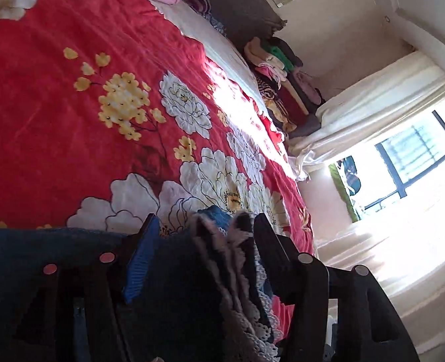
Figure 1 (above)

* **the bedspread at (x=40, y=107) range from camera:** 0.11 metres
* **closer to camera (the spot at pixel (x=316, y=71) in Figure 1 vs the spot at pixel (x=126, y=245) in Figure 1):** the spot at pixel (x=126, y=245) in Figure 1
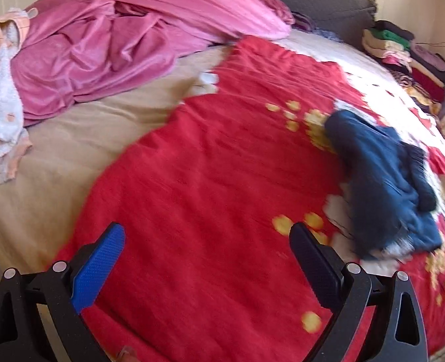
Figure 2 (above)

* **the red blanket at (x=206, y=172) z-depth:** 0.20 metres
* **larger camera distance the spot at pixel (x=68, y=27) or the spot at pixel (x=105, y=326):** the spot at pixel (x=68, y=27)
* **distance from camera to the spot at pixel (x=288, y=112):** 0.29 metres
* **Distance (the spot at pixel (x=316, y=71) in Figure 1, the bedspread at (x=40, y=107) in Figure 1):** 3.00 metres
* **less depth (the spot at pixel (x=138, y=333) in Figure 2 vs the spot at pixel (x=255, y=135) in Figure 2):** the spot at pixel (x=138, y=333) in Figure 2
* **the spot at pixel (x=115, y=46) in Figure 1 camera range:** 0.19 metres
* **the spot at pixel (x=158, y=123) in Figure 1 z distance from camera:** 0.22 metres
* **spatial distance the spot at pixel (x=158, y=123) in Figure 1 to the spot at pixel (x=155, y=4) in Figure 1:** 0.65 metres
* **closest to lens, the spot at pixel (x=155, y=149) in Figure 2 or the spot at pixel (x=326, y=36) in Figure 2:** the spot at pixel (x=155, y=149) in Figure 2
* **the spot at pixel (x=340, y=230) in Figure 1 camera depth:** 1.54 metres
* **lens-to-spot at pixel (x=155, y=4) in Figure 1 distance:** 0.50 metres
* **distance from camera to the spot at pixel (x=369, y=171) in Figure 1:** 1.97 metres
